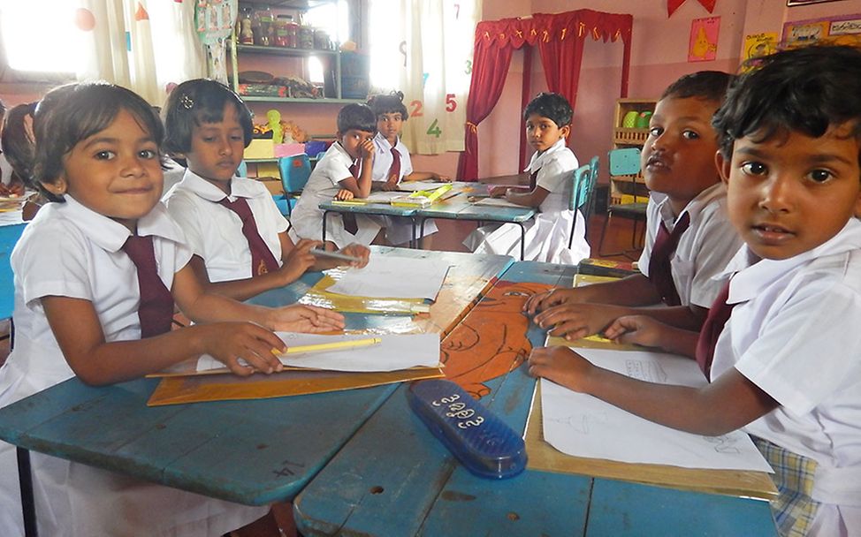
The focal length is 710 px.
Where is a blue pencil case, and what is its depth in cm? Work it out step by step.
Pixel: (468, 429)
Edge pixels: (412, 383), (520, 472)
Span in the image = sqrt((520 - 412)^2 + (472 - 383)^2) = 140 px
True span: about 12.9 cm
Distance from the camera = focal length * true span / span in the image = 710 * 12.9 / 140 = 65.4 cm
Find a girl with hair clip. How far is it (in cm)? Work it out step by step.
Pixel: (230, 199)
Edge pixels: (179, 86), (272, 287)
Span in the image = sqrt((272 - 179)^2 + (287 - 86)^2) = 221 px
True span: about 40.6 cm
Distance from the camera = focal length * true span / span in the image = 710 * 40.6 / 221 = 130.4 cm
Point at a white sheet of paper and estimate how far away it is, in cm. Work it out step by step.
Pixel: (356, 357)
Edge pixels: (197, 360), (438, 350)
Span in the image = sqrt((438 - 197)^2 + (360 - 350)^2) = 241 px
True span: about 28.3 cm
Distance from the camera = focal length * true span / span in the image = 710 * 28.3 / 241 = 83.4 cm
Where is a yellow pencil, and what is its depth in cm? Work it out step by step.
Pixel: (331, 346)
Edge pixels: (273, 352), (382, 340)
Span in the image = sqrt((382 - 273)^2 + (352 - 340)^2) = 110 px
True span: about 13.3 cm
Distance from the camera = focal length * true span / span in the image = 710 * 13.3 / 110 = 85.8 cm
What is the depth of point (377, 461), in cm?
64.4
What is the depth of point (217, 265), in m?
1.30
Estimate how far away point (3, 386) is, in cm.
92.7
